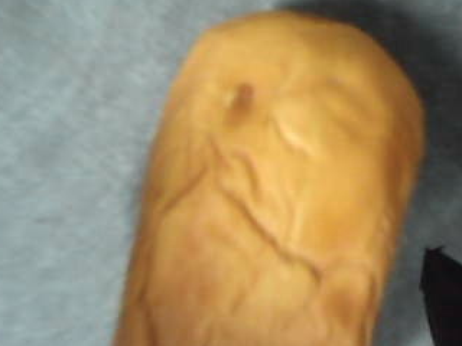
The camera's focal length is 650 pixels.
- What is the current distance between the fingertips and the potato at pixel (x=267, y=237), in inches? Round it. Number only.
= 1
